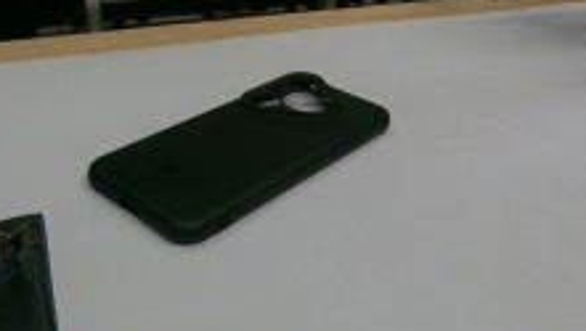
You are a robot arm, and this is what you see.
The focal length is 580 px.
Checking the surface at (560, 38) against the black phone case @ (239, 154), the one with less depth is the black phone case @ (239, 154).
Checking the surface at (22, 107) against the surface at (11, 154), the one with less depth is the surface at (11, 154).
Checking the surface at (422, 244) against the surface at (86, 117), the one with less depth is the surface at (422, 244).
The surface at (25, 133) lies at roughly 313 mm from the camera.
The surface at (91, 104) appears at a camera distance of 347 mm.
